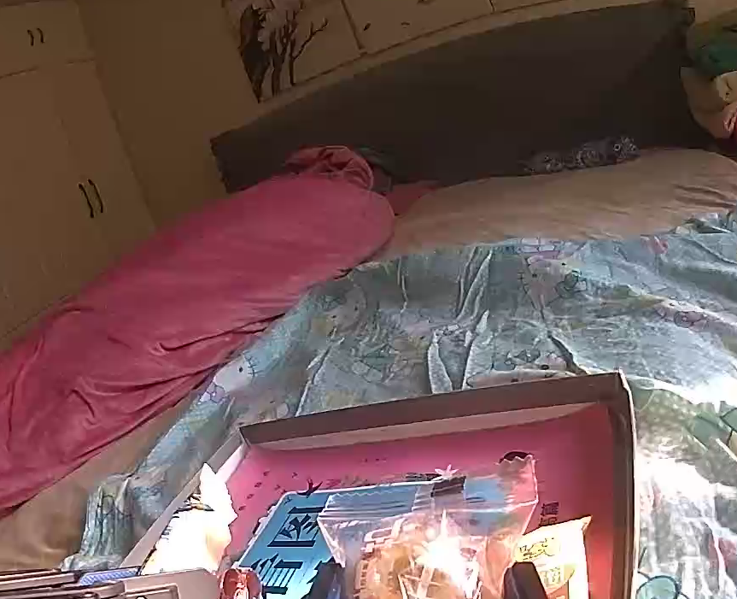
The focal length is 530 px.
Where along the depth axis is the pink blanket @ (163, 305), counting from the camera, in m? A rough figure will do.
The depth of the pink blanket @ (163, 305) is 0.8 m.
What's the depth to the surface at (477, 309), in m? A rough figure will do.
Relative to the camera, the surface at (477, 309) sits at a depth of 0.6 m.
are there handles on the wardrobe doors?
yes, dark ones
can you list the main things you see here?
there's a bed with a dark headboard, pink and light blue covers, a pale wardrobe, a picture on the wall and an open box with packets in it.
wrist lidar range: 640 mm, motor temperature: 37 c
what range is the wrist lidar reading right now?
the wrist lidar is reading 640 mm.
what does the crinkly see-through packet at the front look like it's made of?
it looks like it's made of clear plastic.
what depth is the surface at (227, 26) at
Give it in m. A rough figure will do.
The image puts the surface at (227, 26) at a depth of 2.4 m.
